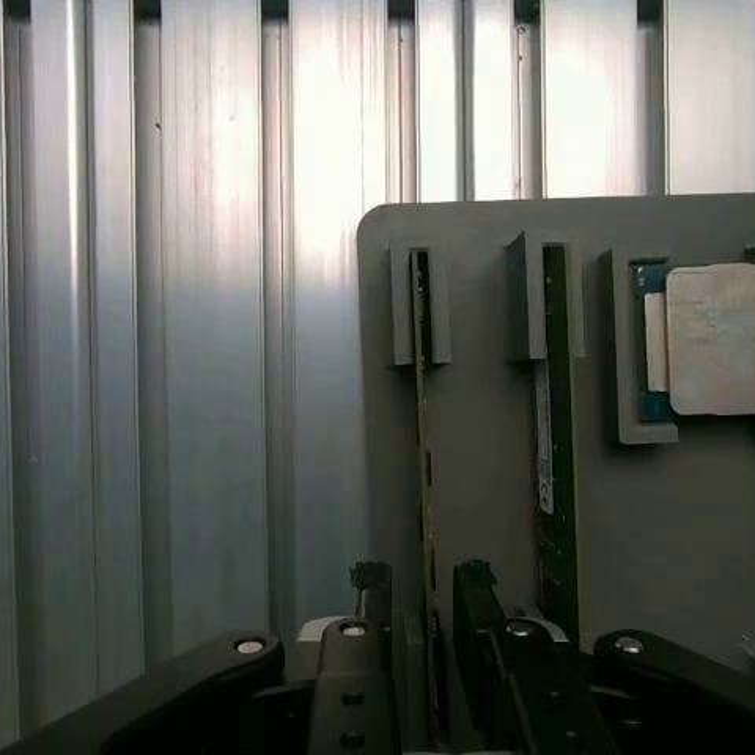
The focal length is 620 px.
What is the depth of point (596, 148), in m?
0.195
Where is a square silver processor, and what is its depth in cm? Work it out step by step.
Pixel: (738, 357)
Endpoints: (726, 265), (730, 414)
Apparent span = √((730 − 726)² + (414 − 265)²) = 149 px
Physical span ≈ 4.3 cm
Distance = focal length × physical span / apparent span = 620 × 4.3 / 149 = 17.9 cm
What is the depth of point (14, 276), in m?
0.192
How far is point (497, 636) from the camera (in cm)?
10.4
